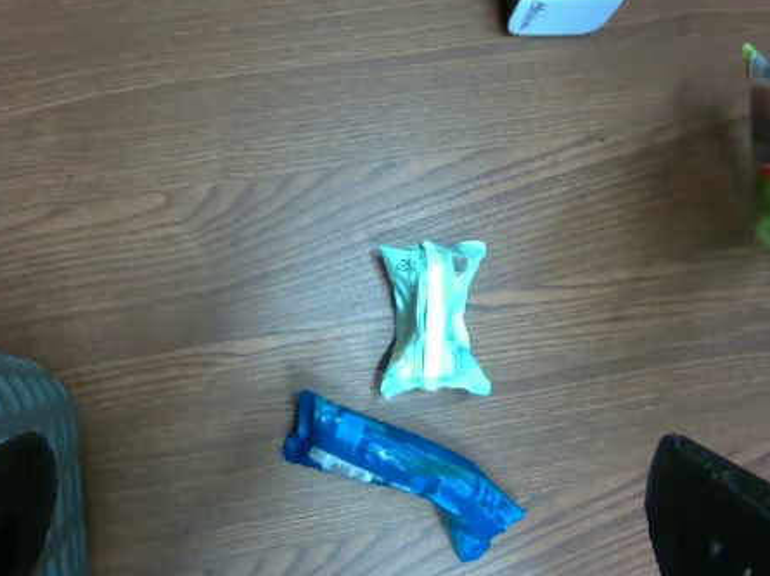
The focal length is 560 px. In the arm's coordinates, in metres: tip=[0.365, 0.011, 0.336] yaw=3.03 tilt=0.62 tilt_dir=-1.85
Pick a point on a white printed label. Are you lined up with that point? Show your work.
White printed label: at (338, 466)
Spot straight below the gripper: (288, 376)
Offset right in the image ≈ 0.036 m
Offset up in the image ≈ -0.061 m
Image right, in the arm's axes = (cos(yaw), sin(yaw)) = (cos(3.03), sin(3.03)) = (-0.994, 0.111)
Image up, in the arm's axes = (-sin(yaw), cos(yaw)) = (-0.111, -0.994)
Move = offset right × image right + offset up × image up = 0.036 × (-0.994, 0.111) + (-0.061) × (-0.111, -0.994) = (-0.029, 0.065) m
New position = tip + move = (0.365, 0.011) + (-0.029, 0.065) = (0.336, 0.076) m
Distance to move = √((-0.029)² + 0.065²) = 0.071 m
Lined up (within 0.02 m)? 0.071 ≥ 0.02, so no
